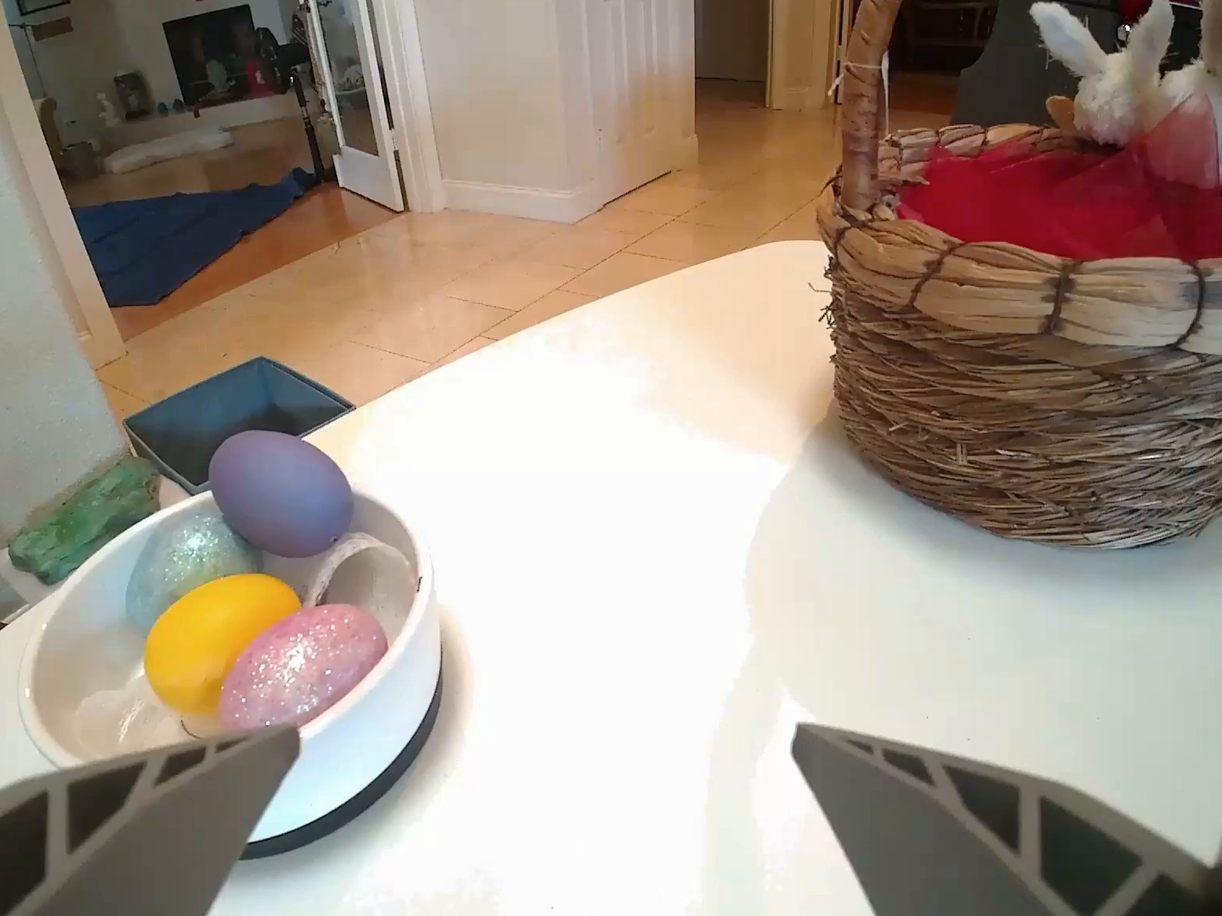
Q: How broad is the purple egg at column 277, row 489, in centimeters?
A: Something like 5.3 centimeters.
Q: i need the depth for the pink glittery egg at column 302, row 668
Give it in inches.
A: 8.5 inches or so.
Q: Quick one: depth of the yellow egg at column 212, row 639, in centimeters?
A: Roughly 23.2 centimeters from the viewpoint.
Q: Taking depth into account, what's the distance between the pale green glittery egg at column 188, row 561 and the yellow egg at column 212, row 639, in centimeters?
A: About 4.1 centimeters, straight-line.
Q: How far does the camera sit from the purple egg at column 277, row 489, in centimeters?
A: Around 25.1 centimeters.
